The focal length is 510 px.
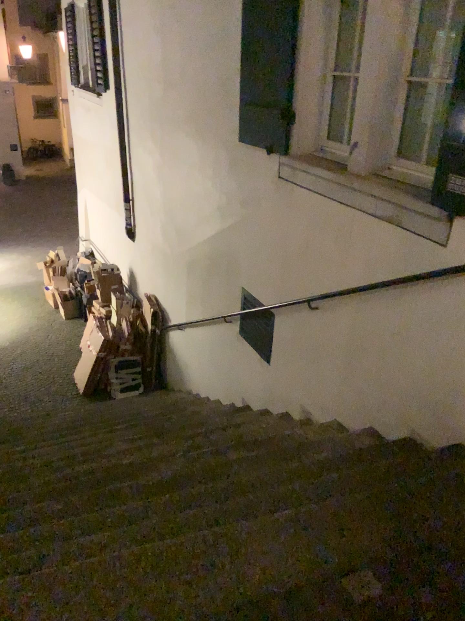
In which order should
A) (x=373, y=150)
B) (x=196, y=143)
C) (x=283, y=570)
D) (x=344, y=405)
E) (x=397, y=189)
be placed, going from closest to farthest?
(x=283, y=570) → (x=397, y=189) → (x=373, y=150) → (x=344, y=405) → (x=196, y=143)

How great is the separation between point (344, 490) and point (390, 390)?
0.94 metres

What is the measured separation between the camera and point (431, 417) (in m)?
2.59

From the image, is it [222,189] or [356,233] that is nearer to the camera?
[356,233]

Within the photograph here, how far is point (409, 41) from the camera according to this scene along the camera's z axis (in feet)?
8.59

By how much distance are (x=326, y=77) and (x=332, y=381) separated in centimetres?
194

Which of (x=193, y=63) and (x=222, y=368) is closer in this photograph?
(x=193, y=63)

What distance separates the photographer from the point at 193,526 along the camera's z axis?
189cm

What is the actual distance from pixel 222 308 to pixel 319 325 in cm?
154

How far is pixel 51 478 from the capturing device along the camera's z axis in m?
3.00

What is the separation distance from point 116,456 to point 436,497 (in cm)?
208

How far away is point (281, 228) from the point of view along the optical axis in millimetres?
3717

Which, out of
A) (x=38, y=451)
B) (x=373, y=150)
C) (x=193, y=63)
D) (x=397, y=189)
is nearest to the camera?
(x=397, y=189)

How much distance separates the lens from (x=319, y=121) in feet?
11.1

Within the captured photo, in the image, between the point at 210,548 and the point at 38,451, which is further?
the point at 38,451

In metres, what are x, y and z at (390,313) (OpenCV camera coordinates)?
(0.86, 0.05, 2.81)

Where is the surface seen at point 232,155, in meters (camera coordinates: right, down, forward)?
(0.01, -1.24, 4.31)

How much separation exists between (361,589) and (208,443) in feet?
6.23

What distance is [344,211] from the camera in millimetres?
3035

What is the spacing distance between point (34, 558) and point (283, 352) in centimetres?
248

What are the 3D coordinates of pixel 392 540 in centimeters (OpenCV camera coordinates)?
(53, 77, 168)

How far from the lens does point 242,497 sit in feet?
7.07

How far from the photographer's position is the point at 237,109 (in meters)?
4.05
